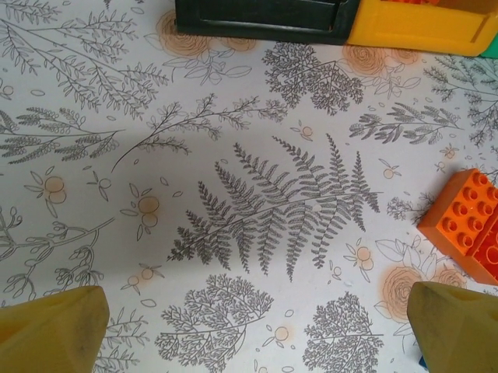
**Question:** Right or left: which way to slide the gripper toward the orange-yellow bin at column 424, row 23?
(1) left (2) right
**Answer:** 2

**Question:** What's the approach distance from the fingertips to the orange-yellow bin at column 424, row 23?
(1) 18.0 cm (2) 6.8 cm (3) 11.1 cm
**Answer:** 1

